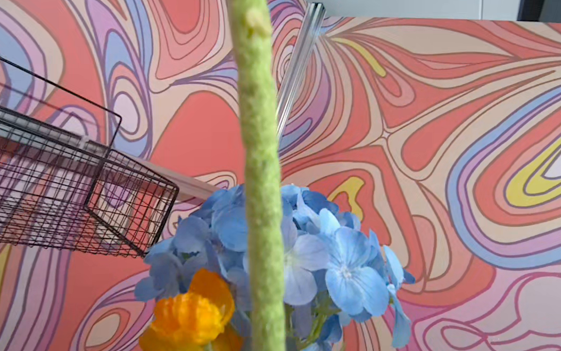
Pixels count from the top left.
**Question:** From the camera's viewpoint, is the surface at <464, 227> closer in than the surface at <34, 11>?
A. No B. Yes
**Answer:** A

**Question:** Between the surface at <42, 50> and the surface at <345, 203>, what's closest to the camera?
A. the surface at <42, 50> B. the surface at <345, 203>
**Answer:** A

**Question:** Give me the depth of the surface at <0, 320>.
A. 0.235 meters B. 1.908 meters C. 0.949 meters D. 0.472 meters
**Answer:** D

**Question:** Is the camera closer to the surface at <389, 98> than to the surface at <543, 74>?
A. No B. Yes
**Answer:** A

